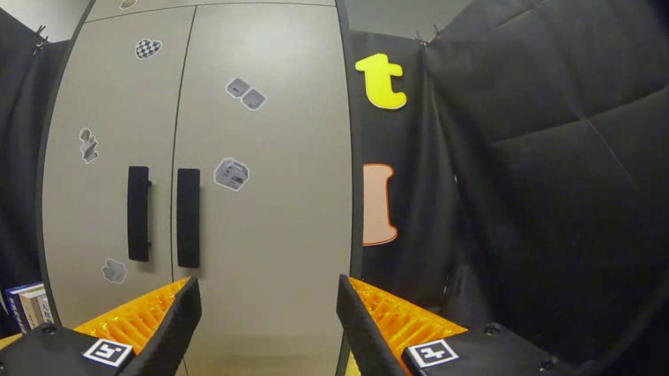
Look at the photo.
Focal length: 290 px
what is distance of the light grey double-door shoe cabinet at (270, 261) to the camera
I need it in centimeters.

36.7 cm

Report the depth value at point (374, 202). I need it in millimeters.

1031 mm

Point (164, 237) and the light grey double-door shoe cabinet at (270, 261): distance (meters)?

0.154 m

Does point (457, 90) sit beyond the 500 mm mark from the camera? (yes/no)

yes

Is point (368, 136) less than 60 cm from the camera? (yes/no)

no

